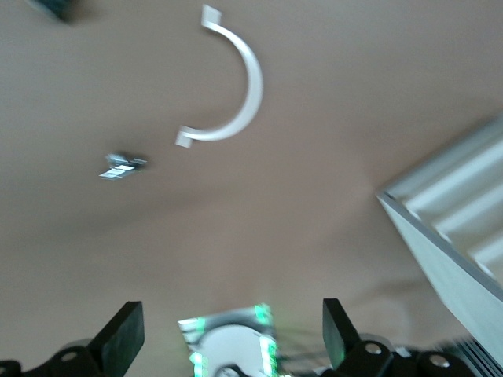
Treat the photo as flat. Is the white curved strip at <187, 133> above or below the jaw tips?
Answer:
Above
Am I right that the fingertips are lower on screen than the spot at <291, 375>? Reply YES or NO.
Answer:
NO
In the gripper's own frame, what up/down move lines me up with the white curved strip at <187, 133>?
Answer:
Up by 12.4cm
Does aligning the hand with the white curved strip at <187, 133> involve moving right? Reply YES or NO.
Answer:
NO
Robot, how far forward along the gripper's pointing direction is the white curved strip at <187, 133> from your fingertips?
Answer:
Around 31.1cm
